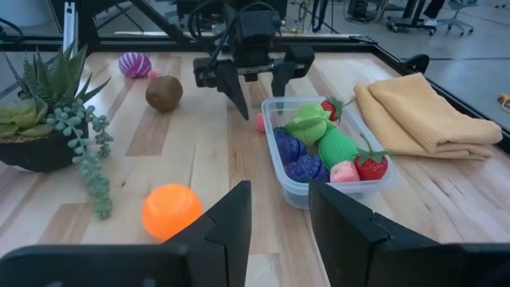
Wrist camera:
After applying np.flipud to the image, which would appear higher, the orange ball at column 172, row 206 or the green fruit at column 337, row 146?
the orange ball
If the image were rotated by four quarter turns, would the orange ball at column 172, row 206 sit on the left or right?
left
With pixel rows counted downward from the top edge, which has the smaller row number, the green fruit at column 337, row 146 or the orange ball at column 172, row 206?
the green fruit
